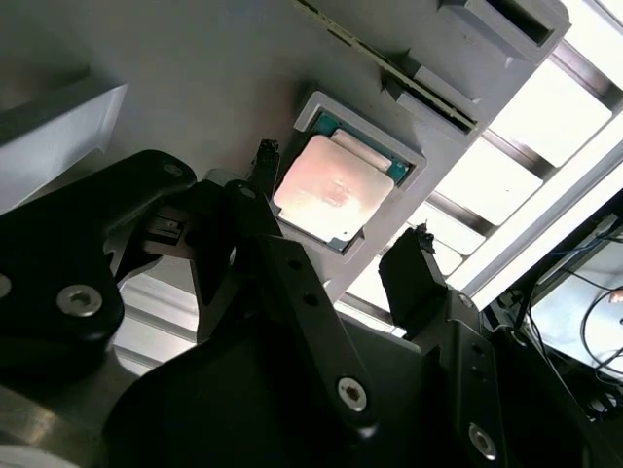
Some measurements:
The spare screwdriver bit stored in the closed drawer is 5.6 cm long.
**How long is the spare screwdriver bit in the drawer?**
5.6 cm

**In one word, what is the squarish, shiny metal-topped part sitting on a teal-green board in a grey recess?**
CPU

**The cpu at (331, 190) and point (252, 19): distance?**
7.4 cm.

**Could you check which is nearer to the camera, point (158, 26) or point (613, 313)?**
Point (158, 26).

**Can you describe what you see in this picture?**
Black gripper fingers reach toward a grey surface holding a metal-topped chip in a recess and a thin green stick, with bright white panels and some cables off to the right.

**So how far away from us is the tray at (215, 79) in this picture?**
15.8 cm.

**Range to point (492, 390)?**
8.1 cm.

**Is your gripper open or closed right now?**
It's open

